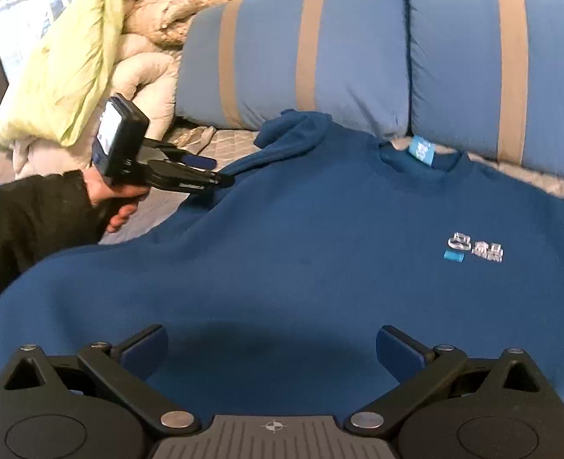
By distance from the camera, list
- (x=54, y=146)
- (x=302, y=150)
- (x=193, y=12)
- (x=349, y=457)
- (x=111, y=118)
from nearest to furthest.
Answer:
(x=349, y=457)
(x=111, y=118)
(x=302, y=150)
(x=54, y=146)
(x=193, y=12)

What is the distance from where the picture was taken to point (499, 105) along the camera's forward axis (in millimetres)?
381

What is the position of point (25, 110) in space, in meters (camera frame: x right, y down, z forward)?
(-0.538, -0.264, 0.504)

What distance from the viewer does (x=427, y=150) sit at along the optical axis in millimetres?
435

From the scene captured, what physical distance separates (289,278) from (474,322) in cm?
16.7

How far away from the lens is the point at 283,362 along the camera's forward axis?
22.4 cm

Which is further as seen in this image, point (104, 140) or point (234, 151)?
point (234, 151)

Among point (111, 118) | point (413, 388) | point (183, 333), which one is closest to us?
point (413, 388)

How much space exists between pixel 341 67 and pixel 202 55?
1.151ft

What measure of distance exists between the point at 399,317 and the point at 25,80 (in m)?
0.83

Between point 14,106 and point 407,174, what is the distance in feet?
2.60

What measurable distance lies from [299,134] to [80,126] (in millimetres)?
452

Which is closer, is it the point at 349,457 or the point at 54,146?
the point at 349,457

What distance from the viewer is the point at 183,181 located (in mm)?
350

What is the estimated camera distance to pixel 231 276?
302 millimetres

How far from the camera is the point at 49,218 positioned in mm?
304

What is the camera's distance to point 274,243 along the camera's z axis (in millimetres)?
338

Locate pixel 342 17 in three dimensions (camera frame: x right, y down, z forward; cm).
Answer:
(11.0, -38.7, 50.3)

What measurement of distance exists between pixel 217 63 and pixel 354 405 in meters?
0.71

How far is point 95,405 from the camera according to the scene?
0.05m

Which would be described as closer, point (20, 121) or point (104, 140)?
point (104, 140)

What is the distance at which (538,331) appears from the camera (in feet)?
0.62

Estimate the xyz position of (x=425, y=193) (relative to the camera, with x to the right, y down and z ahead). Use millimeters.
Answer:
(180, -47, 385)
